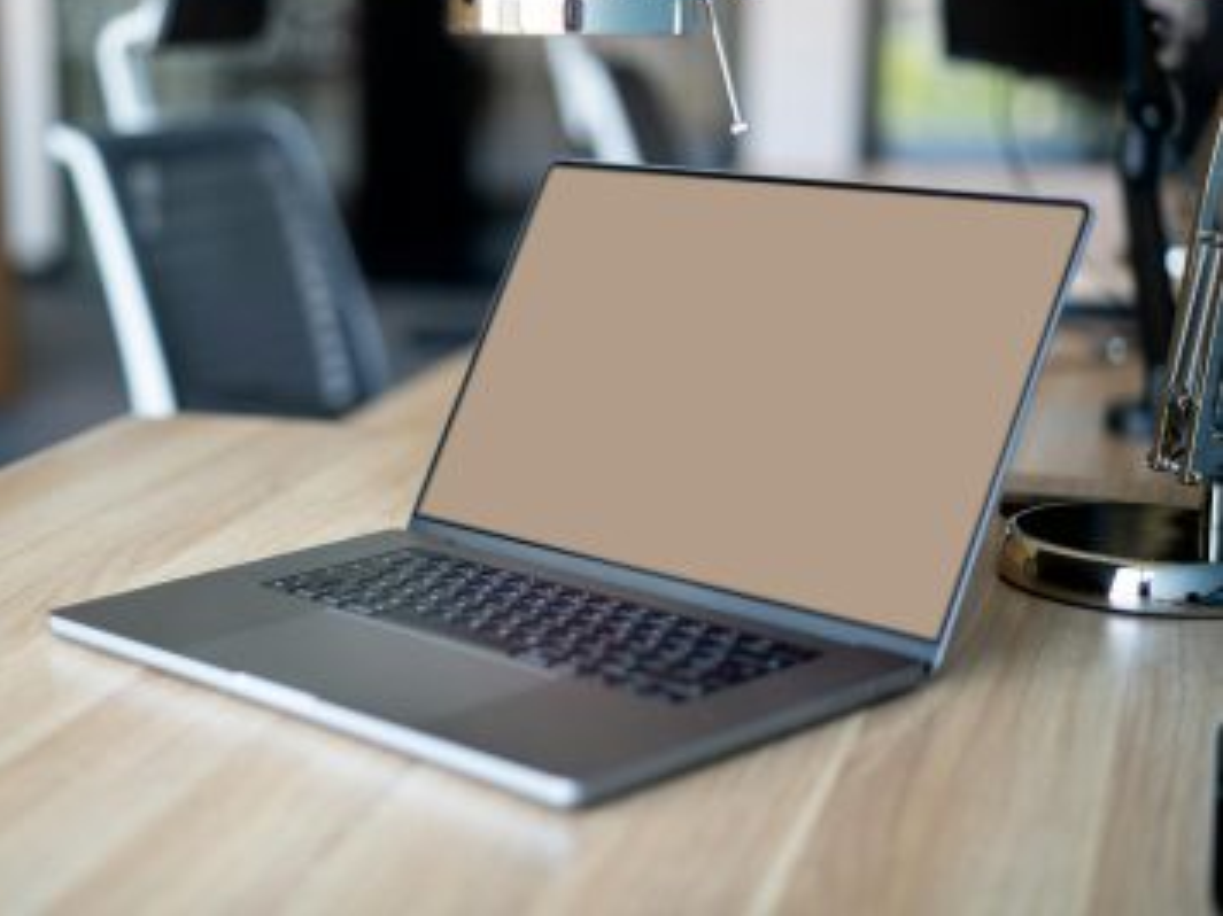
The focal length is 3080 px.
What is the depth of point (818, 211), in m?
1.69
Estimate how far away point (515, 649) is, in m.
1.55
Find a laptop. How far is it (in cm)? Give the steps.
Location: (663, 483)
Edge pixels: (260, 700), (1086, 225)
Span in pixels = sqrt((1086 - 260)**2 + (700 - 225)**2) = 953 px
Physical span ~ 50.6 cm
Distance = focal length * physical span / span in pixels = 3080 * 50.6 / 953 = 163.5 cm
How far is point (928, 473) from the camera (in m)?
1.59
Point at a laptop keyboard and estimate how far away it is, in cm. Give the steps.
Location: (549, 625)
Edge pixels: (266, 583), (811, 659)
Span in pixels = sqrt((811 - 266)**2 + (659 - 583)**2) = 550 px
Physical span ~ 28.3 cm
Distance = focal length * physical span / span in pixels = 3080 * 28.3 / 550 = 158.5 cm
